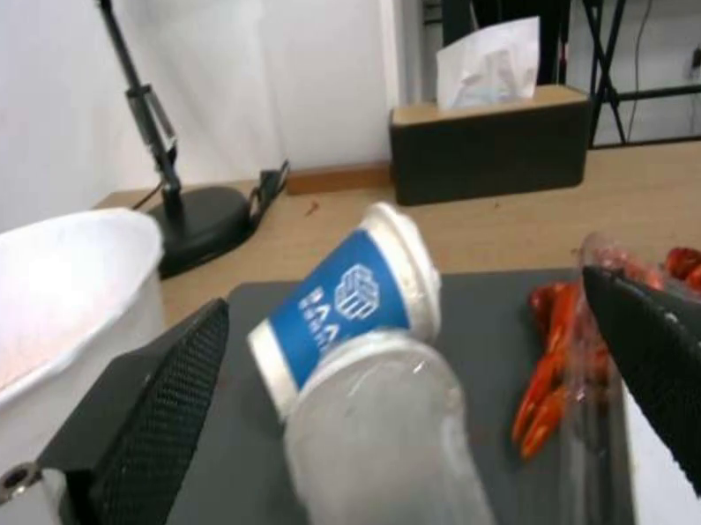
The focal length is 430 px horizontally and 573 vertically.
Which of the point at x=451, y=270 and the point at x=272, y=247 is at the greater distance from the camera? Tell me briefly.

That would be the point at x=272, y=247.

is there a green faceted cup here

no

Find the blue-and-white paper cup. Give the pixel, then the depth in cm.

x=346, y=304, 27 cm

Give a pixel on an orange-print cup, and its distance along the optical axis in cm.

I don't see an orange-print cup.

